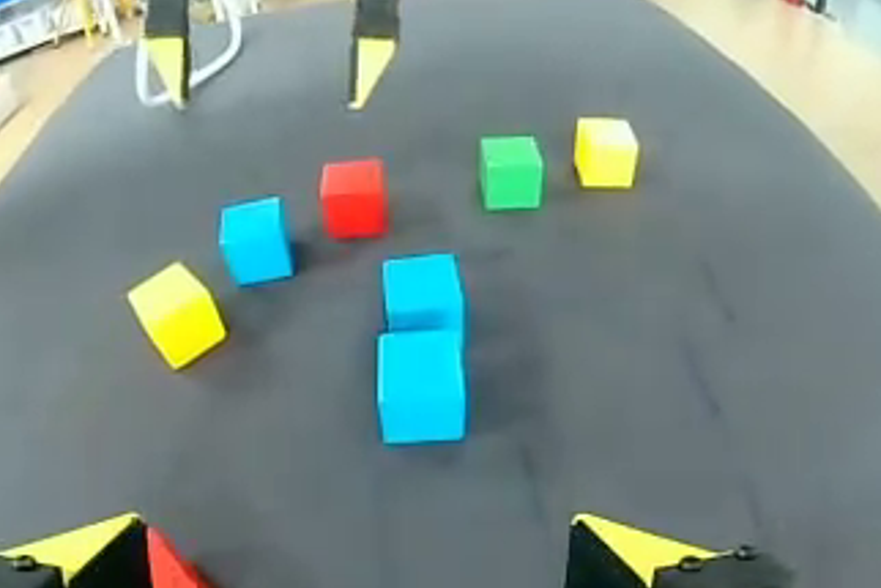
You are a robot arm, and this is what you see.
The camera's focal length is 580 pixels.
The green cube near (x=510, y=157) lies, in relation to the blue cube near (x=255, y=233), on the right side of it in the image.
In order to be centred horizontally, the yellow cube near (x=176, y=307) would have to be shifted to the right.
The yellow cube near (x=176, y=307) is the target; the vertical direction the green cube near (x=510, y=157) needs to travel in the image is down.
